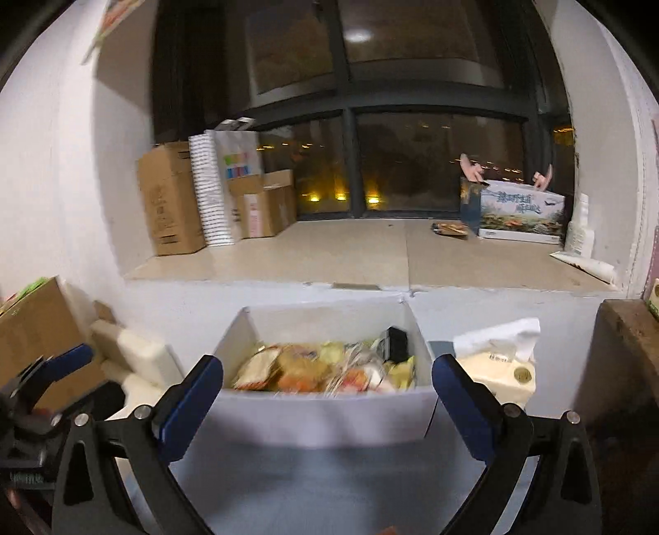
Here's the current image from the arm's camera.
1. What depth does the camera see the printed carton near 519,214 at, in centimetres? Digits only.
54
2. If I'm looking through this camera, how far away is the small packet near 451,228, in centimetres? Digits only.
63
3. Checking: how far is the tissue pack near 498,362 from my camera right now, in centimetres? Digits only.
28
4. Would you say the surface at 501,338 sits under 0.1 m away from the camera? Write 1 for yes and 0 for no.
0
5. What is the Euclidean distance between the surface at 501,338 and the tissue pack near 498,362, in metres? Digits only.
0.04
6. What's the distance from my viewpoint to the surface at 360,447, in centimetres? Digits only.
29
